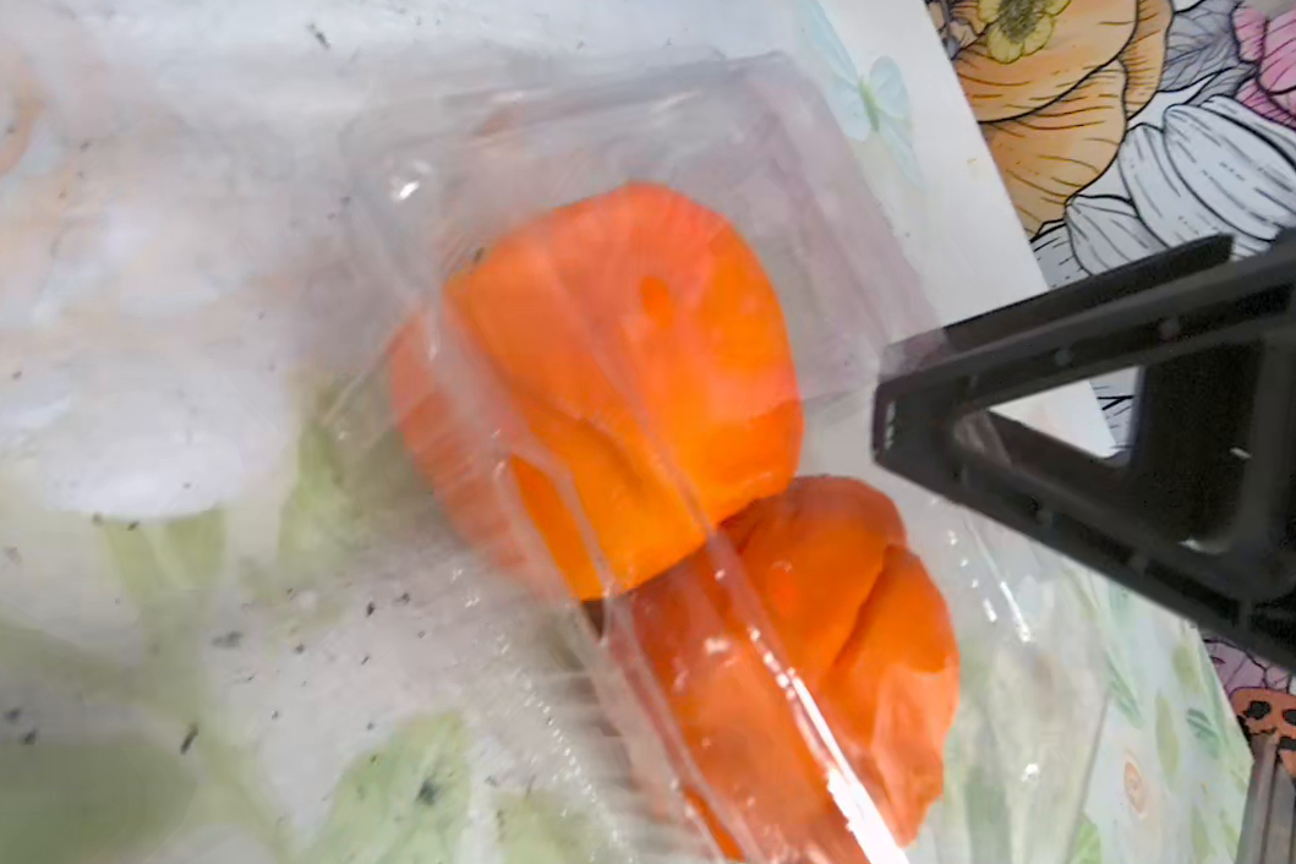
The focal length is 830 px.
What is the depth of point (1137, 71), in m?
0.52
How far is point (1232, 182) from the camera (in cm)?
50.3
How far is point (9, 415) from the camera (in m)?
0.12
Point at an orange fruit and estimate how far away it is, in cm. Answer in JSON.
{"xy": [617, 320], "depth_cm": 13.5}
